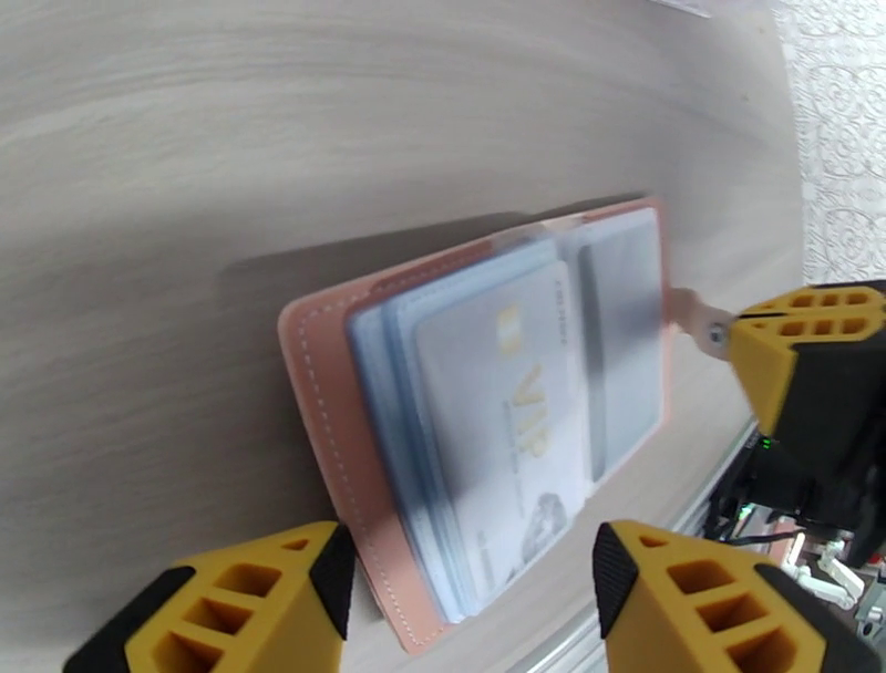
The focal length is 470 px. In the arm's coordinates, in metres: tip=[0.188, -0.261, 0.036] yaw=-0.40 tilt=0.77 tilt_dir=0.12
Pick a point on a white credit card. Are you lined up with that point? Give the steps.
White credit card: at (500, 361)
Where the gripper would land, going straight down: (423, 528)
Gap right in the picture ≈ 0.022 m
Gap up in the picture ≈ 0.038 m
Picture right, in the arm's axes = (cos(yaw), sin(yaw)) = (cos(-0.40), sin(-0.40)) = (0.921, -0.389)
Picture up, in the arm's axes = (-sin(yaw), cos(yaw)) = (0.389, 0.921)
Move = gap right · picture right + gap up · picture up = 0.022 · (0.921, -0.389) + 0.038 · (0.389, 0.921) = (0.035, 0.026) m
Goal = tip + move = (0.188, -0.261) + (0.035, 0.026) = (0.223, -0.235) m
Distance to move = √(0.035² + 0.026²) = 0.044 m
Lined up (within 0.02 m)? 0.044 ≥ 0.02, so no
